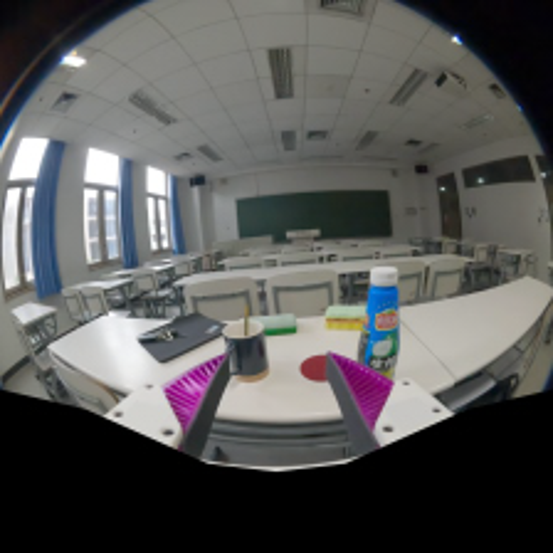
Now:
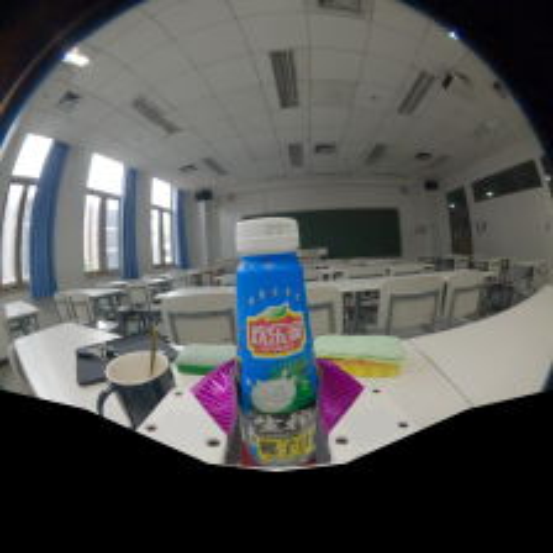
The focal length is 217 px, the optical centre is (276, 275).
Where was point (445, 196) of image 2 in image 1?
[435, 180]
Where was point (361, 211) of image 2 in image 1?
[352, 192]
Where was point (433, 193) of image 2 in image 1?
[423, 177]
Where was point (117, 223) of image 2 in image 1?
[115, 214]
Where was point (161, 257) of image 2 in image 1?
[158, 244]
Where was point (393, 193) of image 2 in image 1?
[384, 176]
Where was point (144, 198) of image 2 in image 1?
[140, 187]
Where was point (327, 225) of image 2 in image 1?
[319, 207]
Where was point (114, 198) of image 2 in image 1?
[111, 190]
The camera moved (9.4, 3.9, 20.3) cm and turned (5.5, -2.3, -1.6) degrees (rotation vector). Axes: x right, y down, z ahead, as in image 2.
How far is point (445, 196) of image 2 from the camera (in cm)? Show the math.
Match in image 1: (435, 180)
Lens distortion: too large to triangulate
Depth ≈ 434.7 cm
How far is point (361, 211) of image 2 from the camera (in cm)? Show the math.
Match in image 1: (352, 192)
Lens distortion: too large to triangulate
Depth ≈ 530.3 cm
